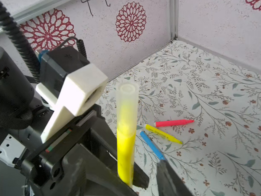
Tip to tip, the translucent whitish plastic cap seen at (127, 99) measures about 3 cm.
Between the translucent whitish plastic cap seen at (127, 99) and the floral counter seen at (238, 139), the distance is 45 cm.
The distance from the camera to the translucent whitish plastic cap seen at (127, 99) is 9 cm.
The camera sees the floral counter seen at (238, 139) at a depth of 39 cm.
